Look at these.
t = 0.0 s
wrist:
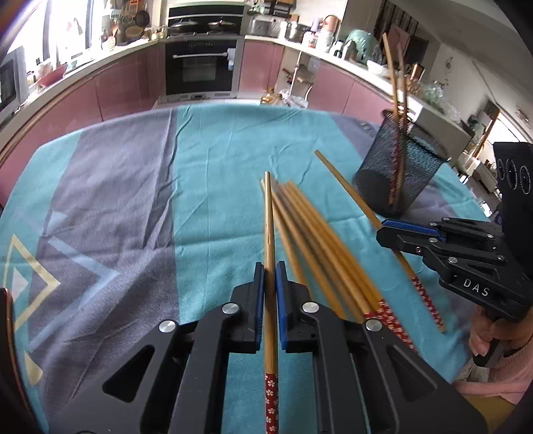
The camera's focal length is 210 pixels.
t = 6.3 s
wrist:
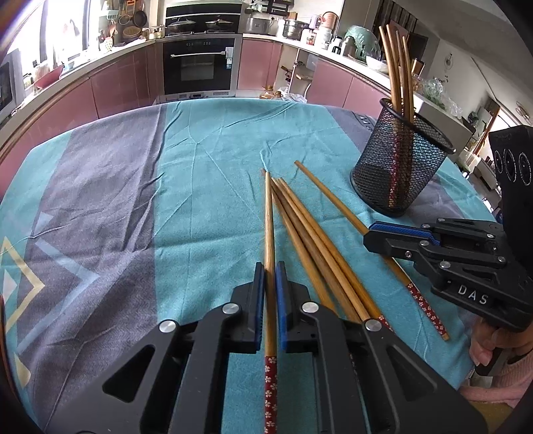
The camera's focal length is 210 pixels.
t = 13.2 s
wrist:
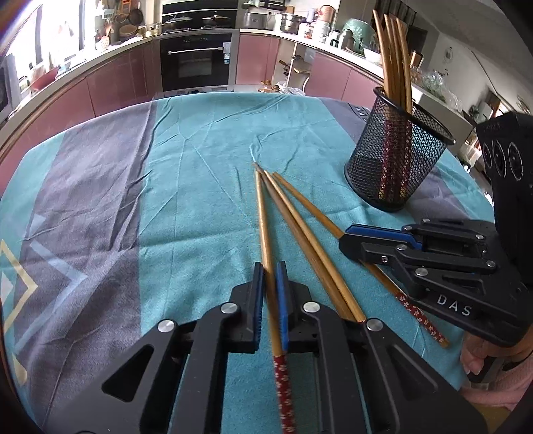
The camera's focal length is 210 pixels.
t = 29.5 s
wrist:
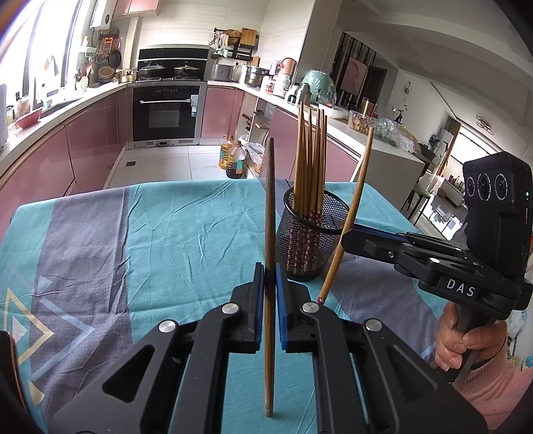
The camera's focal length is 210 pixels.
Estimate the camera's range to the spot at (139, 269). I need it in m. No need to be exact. 0.22 metres
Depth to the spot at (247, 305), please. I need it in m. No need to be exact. 0.09 metres
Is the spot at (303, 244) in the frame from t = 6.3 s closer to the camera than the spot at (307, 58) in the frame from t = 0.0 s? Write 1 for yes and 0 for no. 1
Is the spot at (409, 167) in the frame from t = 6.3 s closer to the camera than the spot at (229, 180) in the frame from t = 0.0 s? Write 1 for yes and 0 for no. 1
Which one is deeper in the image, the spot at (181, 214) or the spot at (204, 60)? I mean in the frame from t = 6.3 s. the spot at (204, 60)
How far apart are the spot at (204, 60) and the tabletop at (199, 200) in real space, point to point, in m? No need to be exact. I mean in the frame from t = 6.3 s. 2.25 metres
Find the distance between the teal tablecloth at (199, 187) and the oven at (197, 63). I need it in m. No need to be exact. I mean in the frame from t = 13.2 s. 2.25 metres
